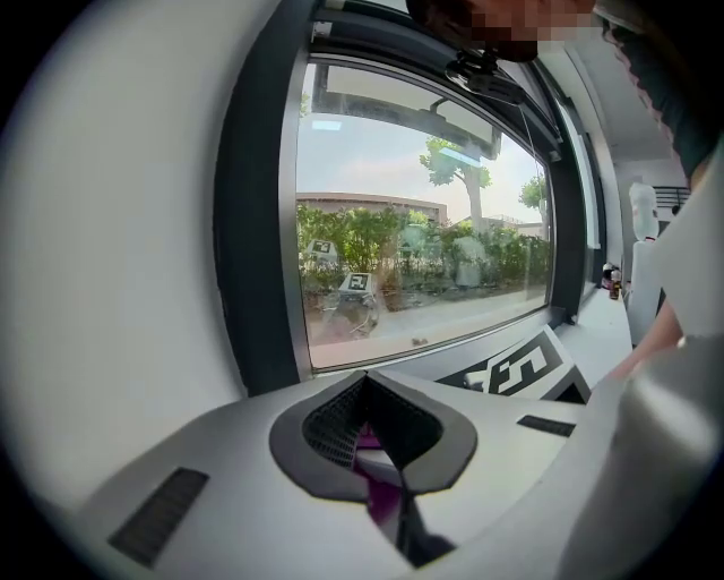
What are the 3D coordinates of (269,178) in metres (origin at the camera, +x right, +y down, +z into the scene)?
(-0.058, -0.069, 0.089)

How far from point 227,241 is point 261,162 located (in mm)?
55

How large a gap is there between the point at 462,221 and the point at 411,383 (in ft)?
1.107

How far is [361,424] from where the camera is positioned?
94 millimetres

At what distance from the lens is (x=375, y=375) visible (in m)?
0.097

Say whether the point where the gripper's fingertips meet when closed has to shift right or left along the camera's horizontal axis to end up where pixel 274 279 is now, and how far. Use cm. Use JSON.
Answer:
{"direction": "left", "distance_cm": 6.3}

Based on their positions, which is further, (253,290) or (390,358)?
(390,358)

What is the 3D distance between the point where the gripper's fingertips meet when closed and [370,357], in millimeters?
183

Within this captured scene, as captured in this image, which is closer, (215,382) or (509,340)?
(215,382)

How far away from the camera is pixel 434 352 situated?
289 millimetres

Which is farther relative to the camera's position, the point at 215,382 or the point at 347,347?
the point at 347,347

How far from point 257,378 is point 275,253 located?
9.2 centimetres

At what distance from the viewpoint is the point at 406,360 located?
10.76 inches

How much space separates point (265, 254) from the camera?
0.097 metres

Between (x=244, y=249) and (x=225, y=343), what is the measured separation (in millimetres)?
63

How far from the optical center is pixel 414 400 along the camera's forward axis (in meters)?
0.069

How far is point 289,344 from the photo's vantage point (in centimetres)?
11.0

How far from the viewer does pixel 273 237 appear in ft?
0.316

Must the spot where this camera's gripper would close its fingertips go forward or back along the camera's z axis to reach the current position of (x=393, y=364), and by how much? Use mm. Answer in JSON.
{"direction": "forward", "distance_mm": 157}

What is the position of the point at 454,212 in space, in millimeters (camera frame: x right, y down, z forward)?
(180, -149, 296)

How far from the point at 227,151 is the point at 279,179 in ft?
0.145

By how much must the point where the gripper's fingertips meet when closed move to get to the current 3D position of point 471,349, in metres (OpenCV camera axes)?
(0.201, 0.064, 0.177)

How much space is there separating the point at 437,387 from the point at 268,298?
11.0cm

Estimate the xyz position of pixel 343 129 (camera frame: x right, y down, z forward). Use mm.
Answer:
(-29, -244, 207)

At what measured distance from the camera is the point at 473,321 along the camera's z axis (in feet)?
1.153

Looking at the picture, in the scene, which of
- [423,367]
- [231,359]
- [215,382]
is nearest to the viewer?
[215,382]

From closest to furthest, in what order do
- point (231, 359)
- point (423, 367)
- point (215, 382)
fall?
point (215, 382)
point (231, 359)
point (423, 367)
